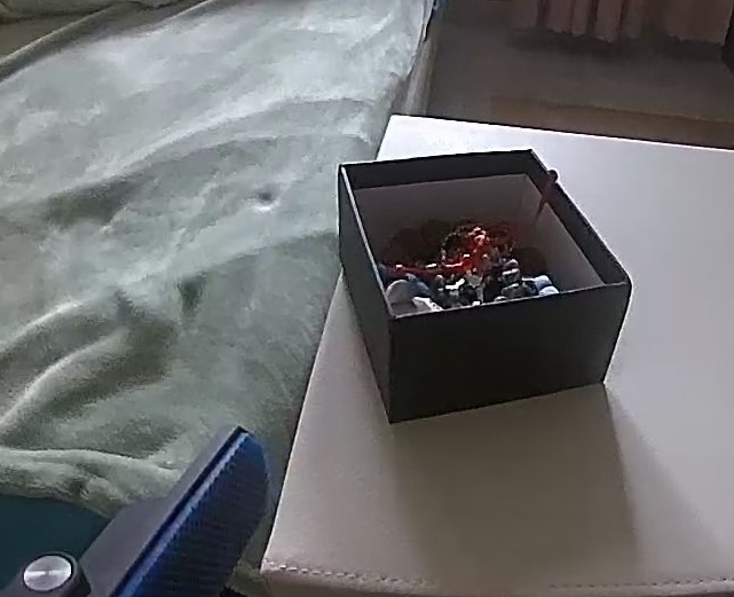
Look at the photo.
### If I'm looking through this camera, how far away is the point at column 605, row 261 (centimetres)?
Close to 29.4 centimeters.

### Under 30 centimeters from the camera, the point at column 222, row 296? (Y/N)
N

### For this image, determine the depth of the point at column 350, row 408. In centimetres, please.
Looks like 30.6 centimeters.

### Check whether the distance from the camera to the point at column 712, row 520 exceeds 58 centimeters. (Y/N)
N

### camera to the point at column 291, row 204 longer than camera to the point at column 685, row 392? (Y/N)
Y

